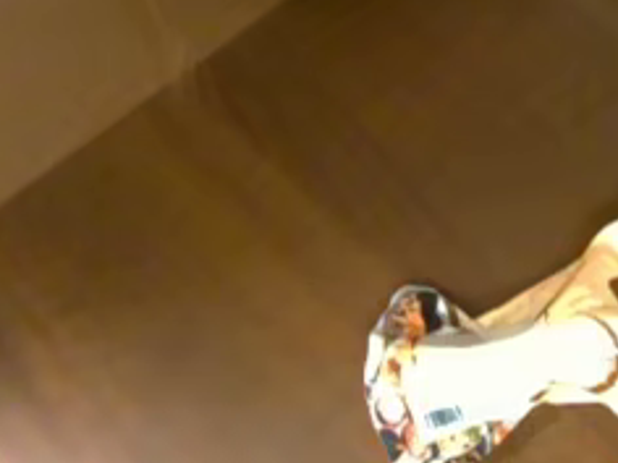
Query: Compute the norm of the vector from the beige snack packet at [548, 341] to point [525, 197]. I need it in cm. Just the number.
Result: 13.2
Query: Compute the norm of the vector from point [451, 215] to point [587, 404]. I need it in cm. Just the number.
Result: 16.4
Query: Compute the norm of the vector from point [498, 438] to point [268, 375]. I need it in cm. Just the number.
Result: 15.7
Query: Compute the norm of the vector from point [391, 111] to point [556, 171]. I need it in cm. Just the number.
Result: 13.7
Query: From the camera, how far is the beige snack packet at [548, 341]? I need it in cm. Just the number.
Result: 50.2
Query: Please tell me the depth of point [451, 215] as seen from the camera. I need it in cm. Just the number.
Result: 60.1
